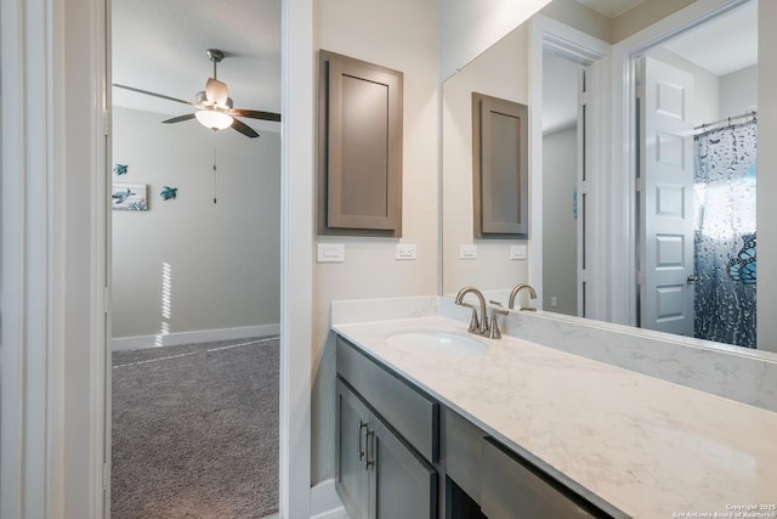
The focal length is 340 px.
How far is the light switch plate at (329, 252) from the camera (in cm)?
160.5
